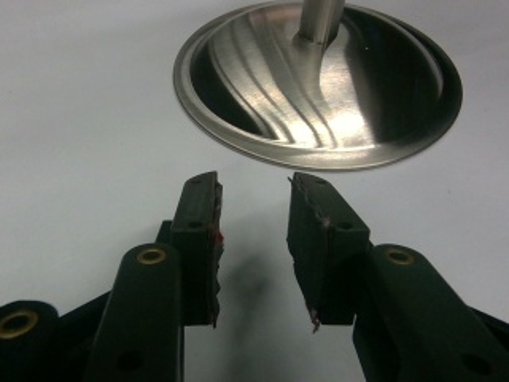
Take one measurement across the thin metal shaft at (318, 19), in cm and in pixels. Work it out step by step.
True span ≈ 1.7 cm
Opposite edges: (301, 17), (337, 23)
Span in the image = √((337 − 301)² + (23 − 17)²) = 36 px
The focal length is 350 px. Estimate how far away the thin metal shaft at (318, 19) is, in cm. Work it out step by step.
Depth = focal length × true span / span in the image = 350 × 1.7 / 36 = 16.5 cm
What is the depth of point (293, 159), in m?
0.144
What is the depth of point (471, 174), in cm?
14.0
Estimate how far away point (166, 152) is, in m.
0.153
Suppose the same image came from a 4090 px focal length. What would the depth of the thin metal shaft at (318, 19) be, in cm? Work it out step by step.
Depth = focal length × true span / span in the image = 4090 × 1.7 / 36 = 193.1 cm
